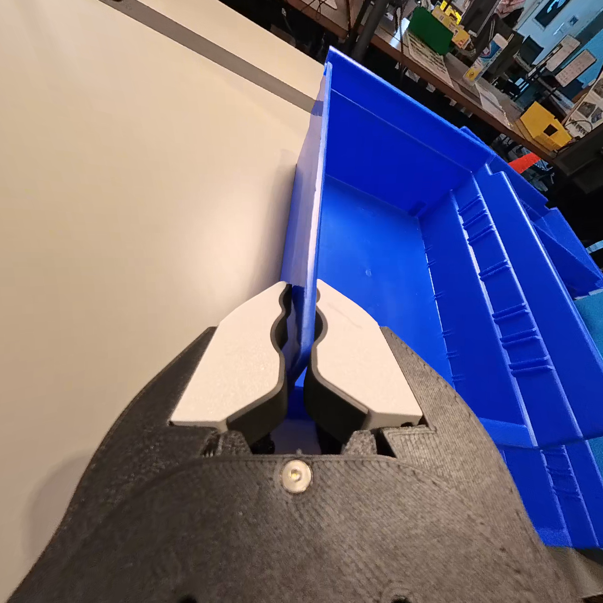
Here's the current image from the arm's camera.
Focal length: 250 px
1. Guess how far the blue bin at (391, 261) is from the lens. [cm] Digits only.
28.9
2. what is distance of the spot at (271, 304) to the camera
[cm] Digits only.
10.8
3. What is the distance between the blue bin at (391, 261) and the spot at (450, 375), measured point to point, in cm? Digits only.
13.2
